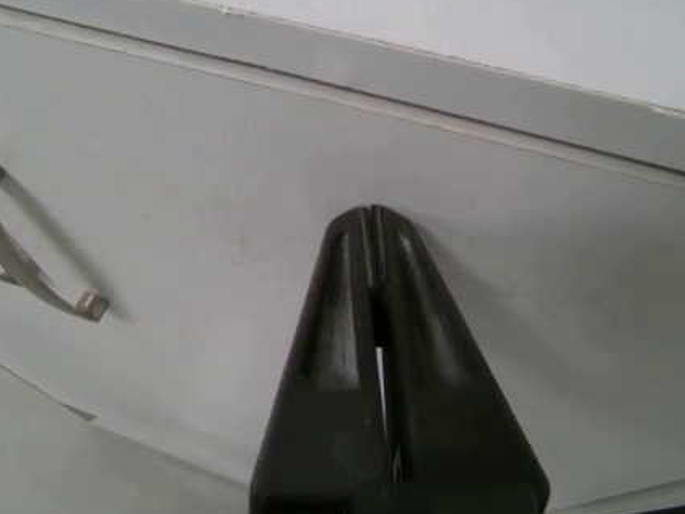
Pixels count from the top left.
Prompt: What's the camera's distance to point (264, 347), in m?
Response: about 0.239 m

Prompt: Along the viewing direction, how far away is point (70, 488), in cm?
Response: about 86.5 cm

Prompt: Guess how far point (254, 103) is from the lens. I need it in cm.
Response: about 11.8 cm

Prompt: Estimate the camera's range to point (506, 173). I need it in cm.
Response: about 11.2 cm

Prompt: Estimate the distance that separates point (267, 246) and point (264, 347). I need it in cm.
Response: about 8.8 cm

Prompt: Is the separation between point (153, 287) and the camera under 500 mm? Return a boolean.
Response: true

